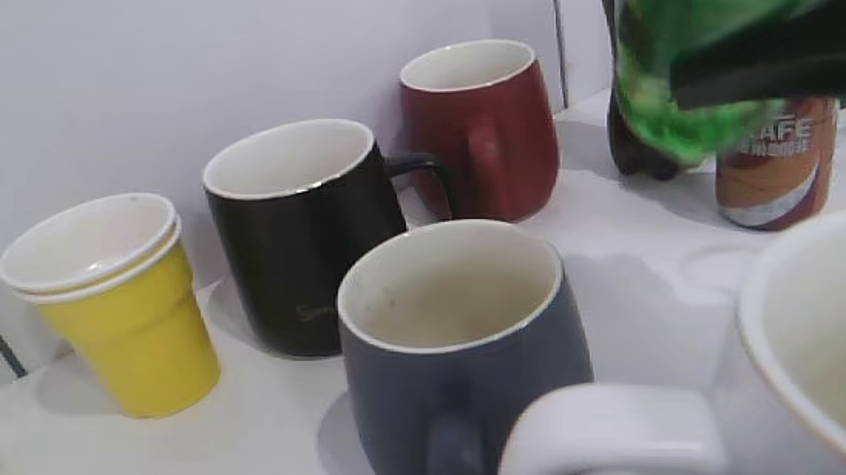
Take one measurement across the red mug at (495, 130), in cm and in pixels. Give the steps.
Physical size ≈ 8.4 cm
Endpoints: (408, 147), (552, 120)
Apparent size = √((552 - 408)² + (147 - 120)²) = 147 px
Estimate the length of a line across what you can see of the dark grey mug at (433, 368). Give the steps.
Physical size ≈ 8.3 cm
Endpoints: (350, 396), (579, 320)
Apparent size = √((579 - 350)² + (396 - 320)²) = 241 px
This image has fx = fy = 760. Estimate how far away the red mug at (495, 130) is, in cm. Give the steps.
Distance = focal length · physical size / apparent size = 760 · 8.4 / 147 = 43.4 cm
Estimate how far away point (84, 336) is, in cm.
31.8
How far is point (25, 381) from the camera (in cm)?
39.3
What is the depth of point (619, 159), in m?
0.468
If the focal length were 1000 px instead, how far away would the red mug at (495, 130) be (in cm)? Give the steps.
Distance = focal length · physical size / apparent size = 1000 · 8.4 / 147 = 57.1 cm
